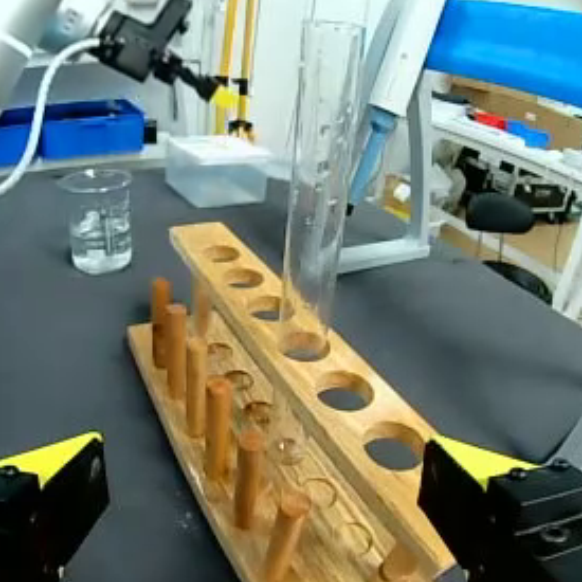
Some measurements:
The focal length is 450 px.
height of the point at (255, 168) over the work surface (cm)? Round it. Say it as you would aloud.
Five centimetres
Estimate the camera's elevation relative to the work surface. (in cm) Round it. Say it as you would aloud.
Twenty centimetres
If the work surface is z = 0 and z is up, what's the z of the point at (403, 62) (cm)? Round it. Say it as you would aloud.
Twenty centimetres
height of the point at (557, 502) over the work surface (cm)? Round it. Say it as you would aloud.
Fourteen centimetres
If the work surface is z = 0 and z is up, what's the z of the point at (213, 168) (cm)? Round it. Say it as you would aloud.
Five centimetres
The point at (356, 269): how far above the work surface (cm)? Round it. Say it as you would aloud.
Zero centimetres
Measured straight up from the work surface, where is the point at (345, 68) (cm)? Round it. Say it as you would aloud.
Nineteen centimetres
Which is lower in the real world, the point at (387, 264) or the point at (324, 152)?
The point at (387, 264)
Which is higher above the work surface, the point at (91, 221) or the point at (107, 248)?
The point at (91, 221)
